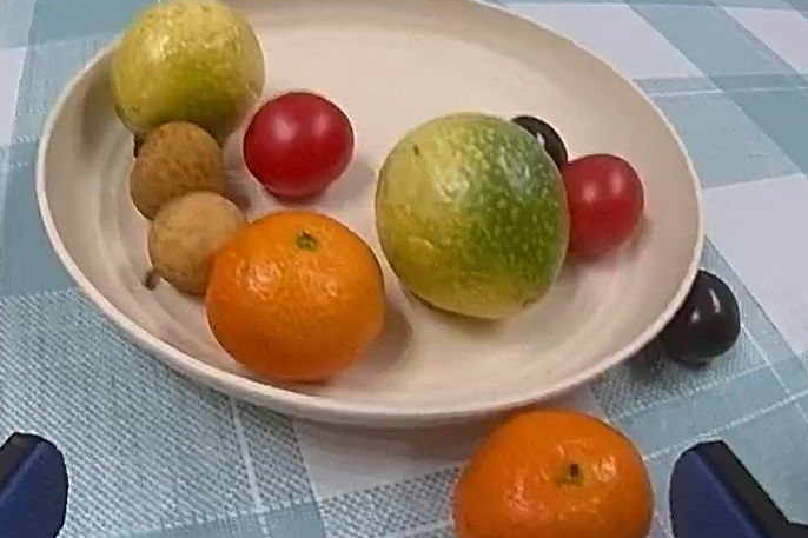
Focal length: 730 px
If one person said the yellow-green fruit located at (186, 59) is left of the green-yellow fruit located at (468, 198) and another said the green-yellow fruit located at (468, 198) is left of the yellow-green fruit located at (186, 59), which claim would be wrong, the first claim or the second claim?
a. the first claim
b. the second claim
b. the second claim

Reading the image from its top edge downward, does the yellow-green fruit located at (186, 59) come after the green-yellow fruit located at (468, 198)?
a. no
b. yes
a. no

Which thirds line would the yellow-green fruit located at (186, 59) have to cross the centre of the frame to reach: right or left?
a. left
b. right
b. right

